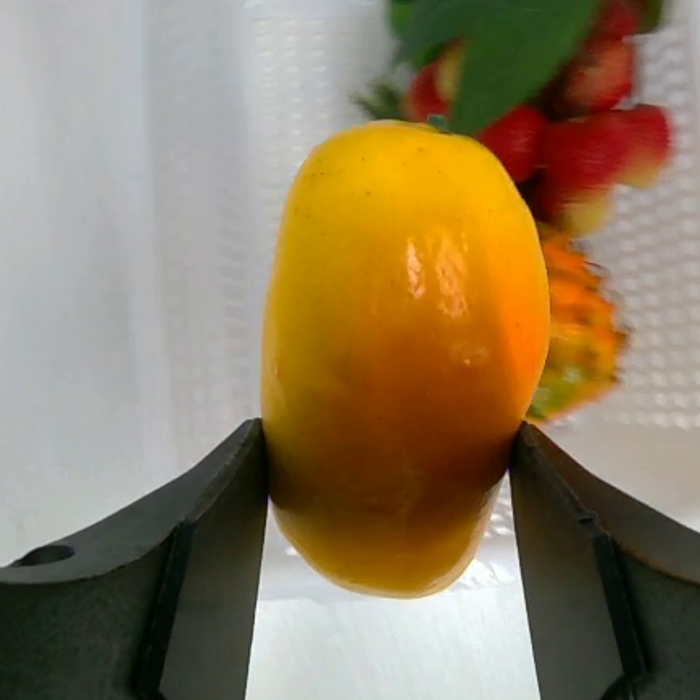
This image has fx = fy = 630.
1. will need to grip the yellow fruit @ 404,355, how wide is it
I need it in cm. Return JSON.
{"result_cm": 5.8}
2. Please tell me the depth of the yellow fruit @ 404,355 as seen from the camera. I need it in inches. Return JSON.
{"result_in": 4.6}
